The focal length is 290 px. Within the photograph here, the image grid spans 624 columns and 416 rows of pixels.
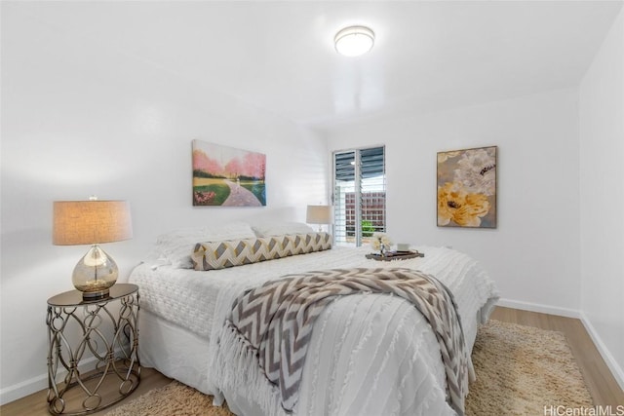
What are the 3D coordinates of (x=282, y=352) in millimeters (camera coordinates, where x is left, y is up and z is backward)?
(137, -663, -1351)

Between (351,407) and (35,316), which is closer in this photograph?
(351,407)

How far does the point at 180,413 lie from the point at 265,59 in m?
2.60

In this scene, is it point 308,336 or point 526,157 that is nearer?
point 308,336

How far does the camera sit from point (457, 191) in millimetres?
3730

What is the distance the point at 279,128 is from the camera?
4035 millimetres

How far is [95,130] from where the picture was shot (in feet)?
7.38

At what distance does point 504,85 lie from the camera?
3.06m

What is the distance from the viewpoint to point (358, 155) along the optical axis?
4.67 metres

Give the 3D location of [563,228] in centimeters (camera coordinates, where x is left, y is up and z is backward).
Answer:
(-273, -22, -319)

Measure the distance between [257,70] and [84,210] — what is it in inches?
71.2

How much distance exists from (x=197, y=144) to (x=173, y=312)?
1.64 m

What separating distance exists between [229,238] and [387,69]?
2108 millimetres

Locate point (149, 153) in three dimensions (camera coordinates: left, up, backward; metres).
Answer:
(1.43, 0.48, -2.59)

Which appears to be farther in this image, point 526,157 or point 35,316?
point 526,157

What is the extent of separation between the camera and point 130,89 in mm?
2459

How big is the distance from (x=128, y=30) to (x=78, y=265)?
1.68 metres

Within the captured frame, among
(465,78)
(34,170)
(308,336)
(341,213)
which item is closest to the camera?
(308,336)

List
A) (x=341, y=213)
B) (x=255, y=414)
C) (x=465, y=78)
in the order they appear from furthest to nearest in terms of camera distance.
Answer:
(x=341, y=213), (x=465, y=78), (x=255, y=414)

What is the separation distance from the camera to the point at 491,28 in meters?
2.09

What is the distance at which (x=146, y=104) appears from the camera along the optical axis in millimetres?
2574

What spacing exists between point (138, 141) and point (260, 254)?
1424 mm

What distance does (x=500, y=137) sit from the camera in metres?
3.50
